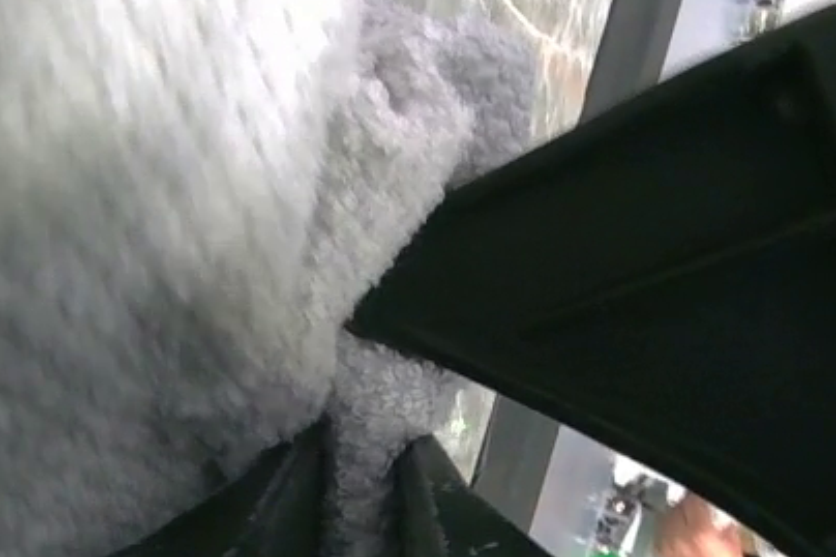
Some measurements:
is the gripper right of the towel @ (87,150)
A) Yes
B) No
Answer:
A
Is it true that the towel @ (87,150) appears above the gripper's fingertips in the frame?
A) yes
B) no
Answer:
A
